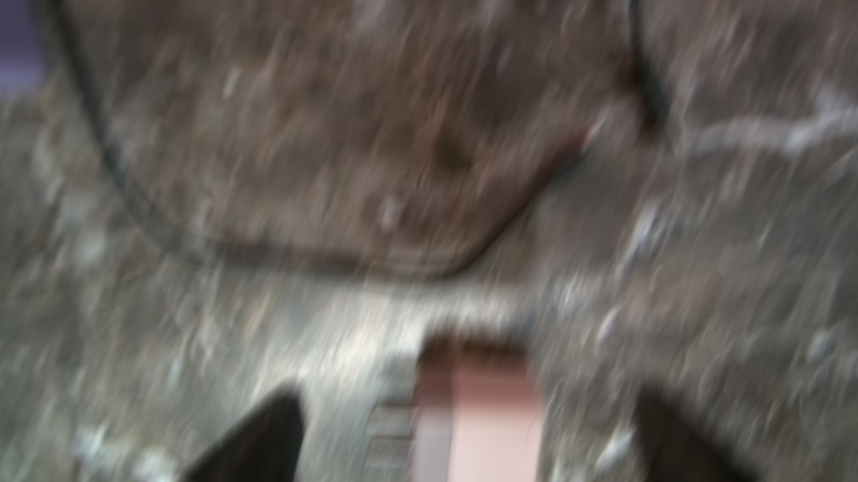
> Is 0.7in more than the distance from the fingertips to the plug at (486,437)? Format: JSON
{"value": false}
